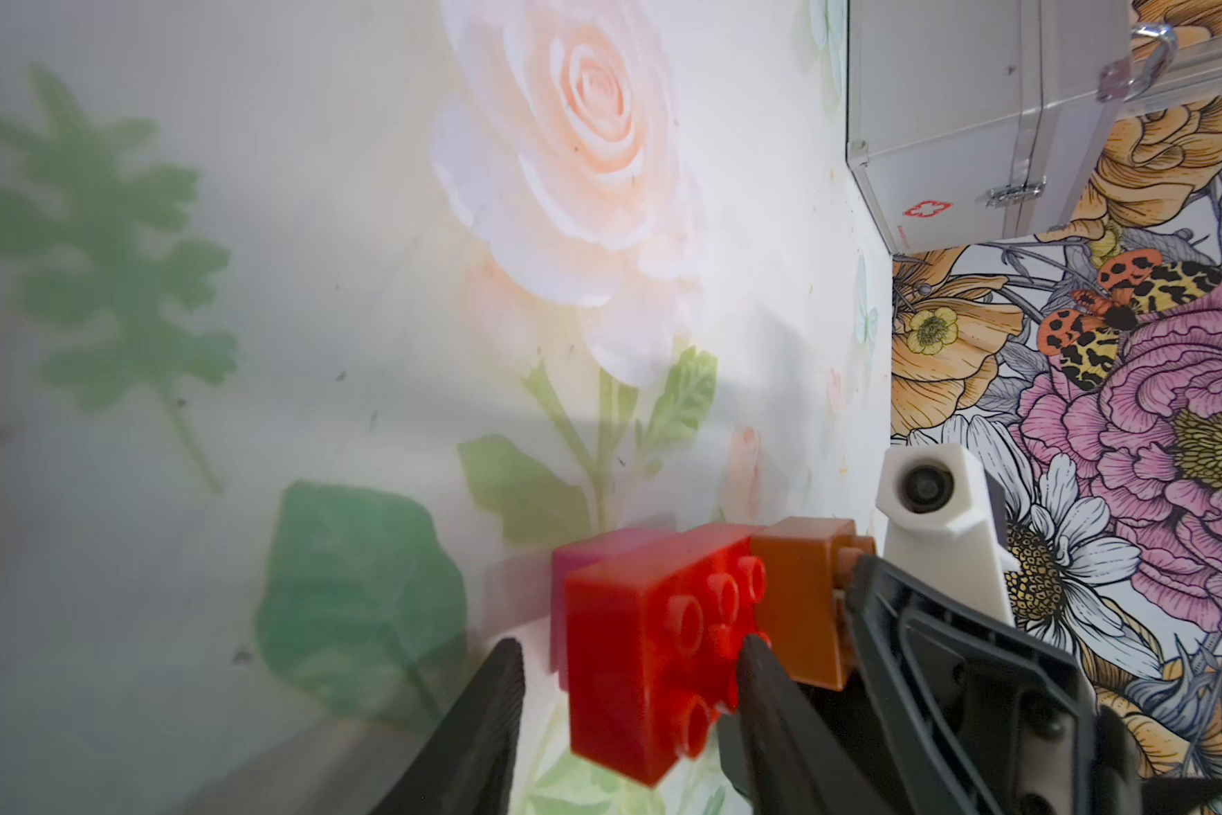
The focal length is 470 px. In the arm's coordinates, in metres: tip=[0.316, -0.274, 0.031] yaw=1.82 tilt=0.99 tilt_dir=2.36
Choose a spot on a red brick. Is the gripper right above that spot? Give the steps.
Red brick: pixel (645, 649)
Spot straight below the gripper: (634, 665)
Offset right in the image ≈ -0.010 m (measured parallel to the ground, though from here the point appears right of the landing spot)
Offset up in the image ≈ 0.011 m
Image right, in the arm's axes = (cos(yaw), sin(yaw)) = (cos(1.82), sin(1.82)) = (-0.247, 0.969)
Image up, in the arm's axes = (-sin(yaw), cos(yaw)) = (-0.969, -0.247)
Move = offset right × image right + offset up × image up = -0.010 × (-0.247, 0.969) + 0.011 × (-0.969, -0.247) = (-0.008, -0.012) m
Goal = tip + move = (0.316, -0.274) + (-0.008, -0.012) = (0.308, -0.286) m
Distance to move = √((-0.008)² + (-0.012)²) = 0.014 m
Lined up (within 0.02 m)? 0.014 < 0.02, so yes
